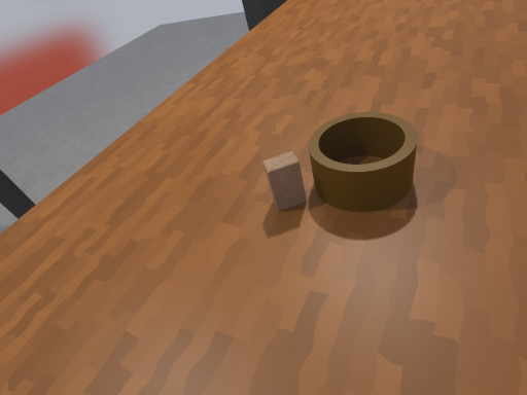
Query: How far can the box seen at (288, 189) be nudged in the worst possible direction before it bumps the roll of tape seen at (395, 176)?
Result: 0.5 in.
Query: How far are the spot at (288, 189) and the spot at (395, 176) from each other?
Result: 3.7 in.
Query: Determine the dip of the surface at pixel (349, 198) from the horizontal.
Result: 90°.
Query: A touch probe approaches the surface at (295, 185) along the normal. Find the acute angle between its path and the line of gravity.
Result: 90°.
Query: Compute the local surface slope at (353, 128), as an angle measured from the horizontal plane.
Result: 90°.
